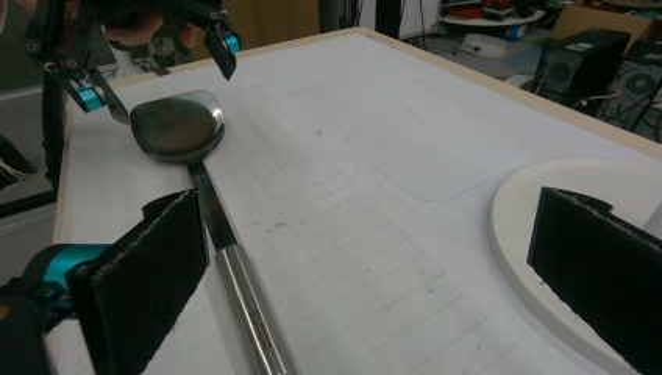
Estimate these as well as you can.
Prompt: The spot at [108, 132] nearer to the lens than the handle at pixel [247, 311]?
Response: No

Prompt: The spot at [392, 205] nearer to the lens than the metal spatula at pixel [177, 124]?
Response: Yes

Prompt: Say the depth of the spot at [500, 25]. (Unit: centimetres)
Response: 245.3

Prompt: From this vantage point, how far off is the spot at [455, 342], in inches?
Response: 7.9

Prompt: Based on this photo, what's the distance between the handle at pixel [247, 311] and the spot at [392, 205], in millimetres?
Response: 146

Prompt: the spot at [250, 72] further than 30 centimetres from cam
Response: Yes

